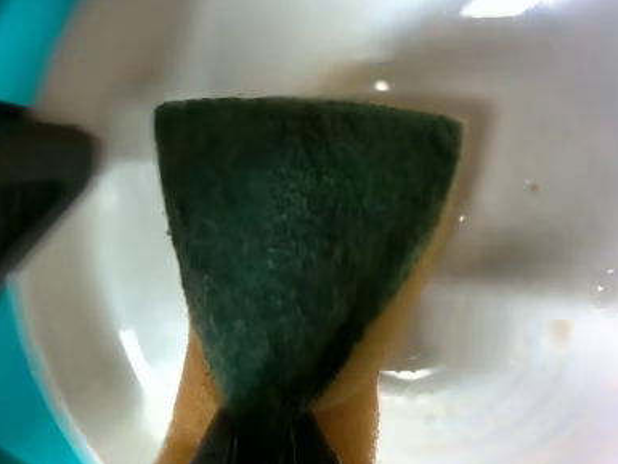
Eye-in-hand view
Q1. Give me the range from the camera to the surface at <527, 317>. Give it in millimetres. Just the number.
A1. 126

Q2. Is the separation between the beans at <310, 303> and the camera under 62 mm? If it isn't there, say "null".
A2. null

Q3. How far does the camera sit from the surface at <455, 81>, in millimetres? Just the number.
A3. 119

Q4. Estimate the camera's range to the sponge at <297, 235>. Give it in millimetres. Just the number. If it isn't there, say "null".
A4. 82

